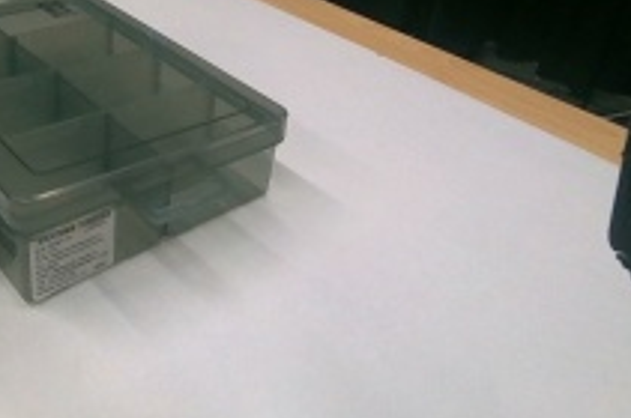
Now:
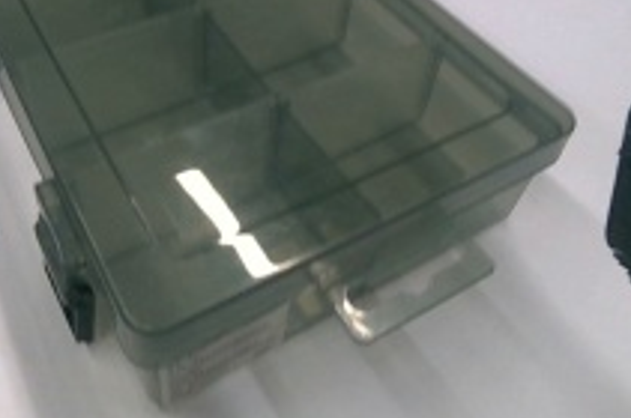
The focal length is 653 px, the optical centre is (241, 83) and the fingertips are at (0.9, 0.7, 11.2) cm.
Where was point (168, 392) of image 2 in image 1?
[35, 280]
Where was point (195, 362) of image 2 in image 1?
[54, 254]
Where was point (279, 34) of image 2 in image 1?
[110, 92]
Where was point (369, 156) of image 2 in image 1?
[164, 138]
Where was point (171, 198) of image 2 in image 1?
[40, 153]
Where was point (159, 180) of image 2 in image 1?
[33, 147]
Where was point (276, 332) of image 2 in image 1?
[108, 248]
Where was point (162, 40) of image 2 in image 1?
[28, 88]
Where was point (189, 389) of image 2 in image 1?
[50, 287]
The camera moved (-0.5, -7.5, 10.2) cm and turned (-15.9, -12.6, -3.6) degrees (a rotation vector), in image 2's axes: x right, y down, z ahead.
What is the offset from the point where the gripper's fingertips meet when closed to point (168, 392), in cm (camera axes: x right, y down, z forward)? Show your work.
Match in image 1: (35, 280)
Lens distortion: small
With the camera's turn undone = (35, 280) rotated by (15.9, 12.6, 3.6) degrees = (185, 81)
Parallax in y = 81 - 392 = -311 px
Pixels from centre = 81 - 83 = -2 px
Depth = (focal length · move down - pixels from centre · move ahead) / parallax = (653 · (-7.5) - (-2) · 10.2) / (-311) = (-4897.5 - (-20.4)) / (-311) = -4877.1 / (-311) = 15.7 cm
Right of the camera = (x - centre x) · depth / focal length = (168 - 241) · 15.7 / 653 = -1.8 cm
Down from the camera = (y - centre y) · depth / focal length = (392 - 83) · 15.7 / 653 = 7.4 cm
From the fingertips = (right, down, depth) - fingertips = (-1.8, 7.4, 15.7) - (0.9, 0.7, 11.2) = (-2.7, 6.7, 4.5) cm
Would the fingertips close on that exact spot? no
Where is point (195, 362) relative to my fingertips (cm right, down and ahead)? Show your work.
Match in image 1: (54, 254)
Lens distortion: small
With the camera's turn undone = (54, 254) rotated by (15.9, 12.6, 3.6) degrees = (202, 59)
Parallax in y = 59 - 362 = -303 px
Pixels from centre = 59 - 83 = -24 px
Depth = (focal length · move down - pixels from centre · move ahead) / parallax = (653 · (-7.5) - (-24) · 10.2) / (-303) = (-4897.5 - (-244.8)) / (-303) = -4652.7 / (-303) = 15.4 cm
Right of the camera = (x - centre x) · depth / focal length = (195 - 241) · 15.4 / 653 = -1.1 cm
Down from the camera = (y - centre y) · depth / focal length = (362 - 83) · 15.4 / 653 = 6.6 cm
From the fingertips = (right, down, depth) - fingertips = (-1.1, 6.6, 15.4) - (0.9, 0.7, 11.2) = (-2.0, 5.9, 4.2) cm
Would the fingertips close on that exact spot? no
